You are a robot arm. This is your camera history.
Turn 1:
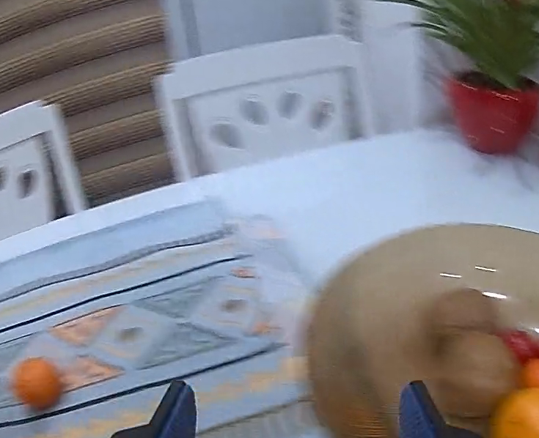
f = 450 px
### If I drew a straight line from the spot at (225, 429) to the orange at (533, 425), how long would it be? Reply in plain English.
It comes to 0.213 m.

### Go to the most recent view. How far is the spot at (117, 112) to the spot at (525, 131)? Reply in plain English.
They're about 1.611 m apart.

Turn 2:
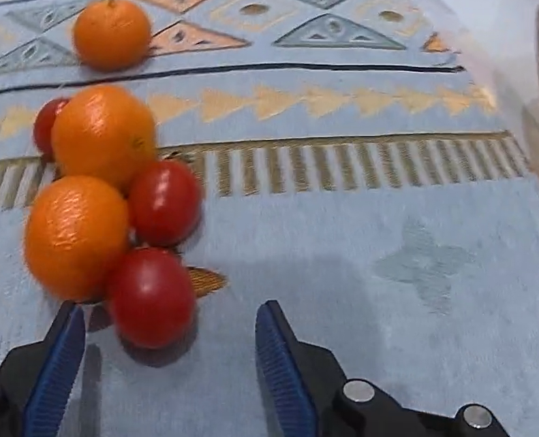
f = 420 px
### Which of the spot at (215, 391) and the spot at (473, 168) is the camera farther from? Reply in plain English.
The spot at (473, 168), I'd say.

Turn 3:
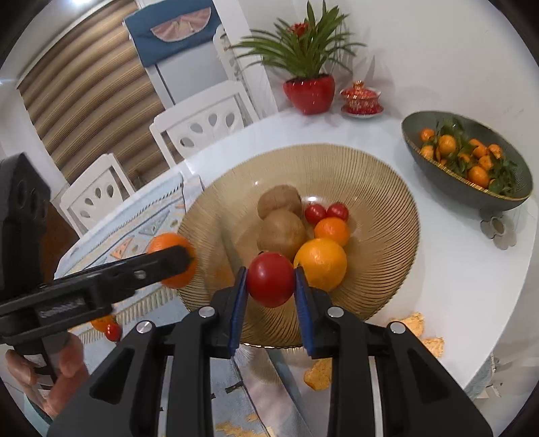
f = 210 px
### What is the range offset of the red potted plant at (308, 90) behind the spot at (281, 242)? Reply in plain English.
Around 0.264 m deeper.

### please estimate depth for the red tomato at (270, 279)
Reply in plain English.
Roughly 0.105 m.

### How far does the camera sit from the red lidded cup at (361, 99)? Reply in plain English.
0.410 m, roughly.

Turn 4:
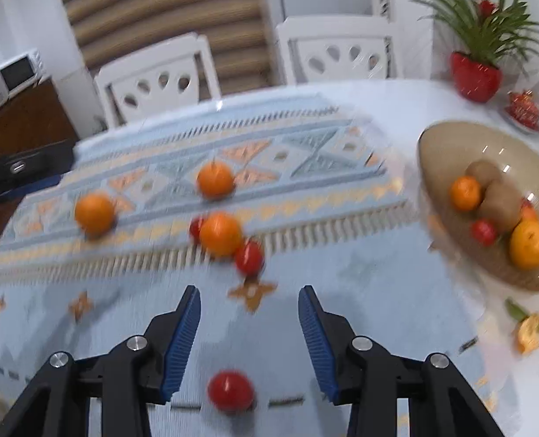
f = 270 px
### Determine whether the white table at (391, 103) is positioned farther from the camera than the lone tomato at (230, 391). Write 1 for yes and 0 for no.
1

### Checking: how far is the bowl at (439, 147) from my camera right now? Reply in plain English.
0.298 m, roughly.

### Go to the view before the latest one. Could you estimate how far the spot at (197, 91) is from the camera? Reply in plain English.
Around 0.939 m.

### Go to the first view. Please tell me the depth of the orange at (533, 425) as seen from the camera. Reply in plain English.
Approximately 0.224 m.

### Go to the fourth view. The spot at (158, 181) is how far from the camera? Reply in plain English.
I'd estimate 0.378 m.

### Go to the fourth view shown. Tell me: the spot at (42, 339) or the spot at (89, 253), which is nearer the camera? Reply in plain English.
Closer: the spot at (42, 339)

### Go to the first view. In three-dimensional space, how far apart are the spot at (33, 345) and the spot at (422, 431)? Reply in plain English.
Roughly 0.422 m in a straight line.

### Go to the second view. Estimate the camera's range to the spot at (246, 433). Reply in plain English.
0.116 m.

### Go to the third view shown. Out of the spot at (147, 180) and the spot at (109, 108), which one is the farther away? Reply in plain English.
The farther one is the spot at (147, 180).

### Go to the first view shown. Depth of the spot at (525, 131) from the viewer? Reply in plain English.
The camera is 0.613 m from the spot at (525, 131).

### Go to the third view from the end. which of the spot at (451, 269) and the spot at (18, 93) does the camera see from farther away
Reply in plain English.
The spot at (18, 93) is farther.

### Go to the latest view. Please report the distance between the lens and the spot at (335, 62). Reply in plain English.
I'd estimate 0.657 m.

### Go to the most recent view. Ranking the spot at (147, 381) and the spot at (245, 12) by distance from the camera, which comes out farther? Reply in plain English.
The spot at (245, 12) is further.

